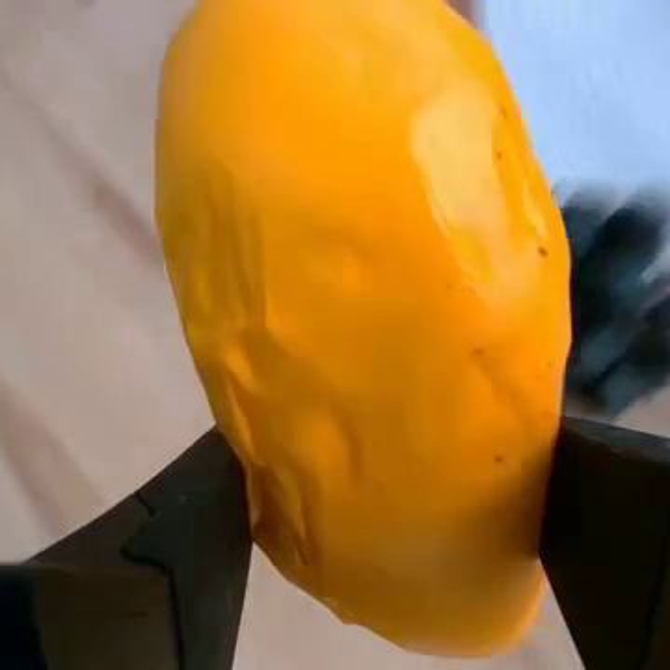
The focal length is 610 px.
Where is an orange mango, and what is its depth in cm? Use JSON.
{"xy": [367, 319], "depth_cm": 7.8}
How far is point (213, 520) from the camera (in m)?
0.078
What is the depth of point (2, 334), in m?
0.269
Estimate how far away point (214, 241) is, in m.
0.082
